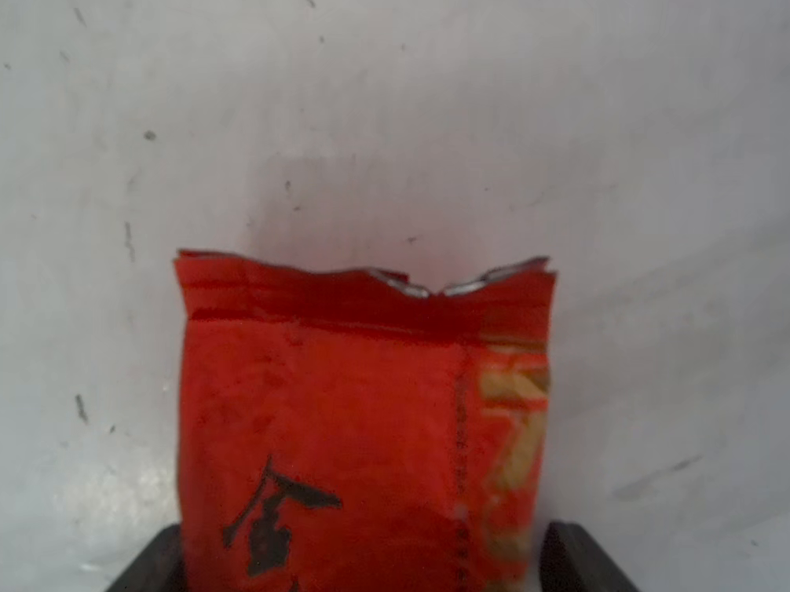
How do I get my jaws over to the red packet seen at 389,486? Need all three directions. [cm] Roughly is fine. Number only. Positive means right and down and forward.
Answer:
+0, -3, -1
